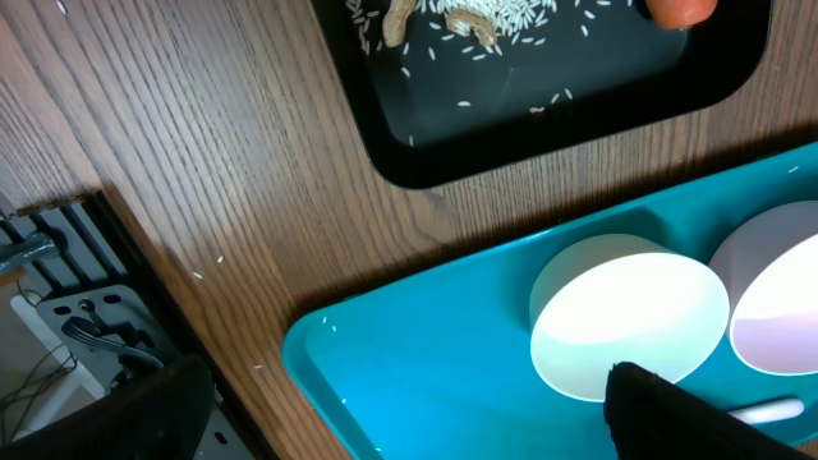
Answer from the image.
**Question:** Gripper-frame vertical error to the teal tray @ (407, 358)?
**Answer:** Go 0.161 meters down.

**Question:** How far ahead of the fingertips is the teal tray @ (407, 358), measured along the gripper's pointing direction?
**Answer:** 0.178 meters in the pointing direction.

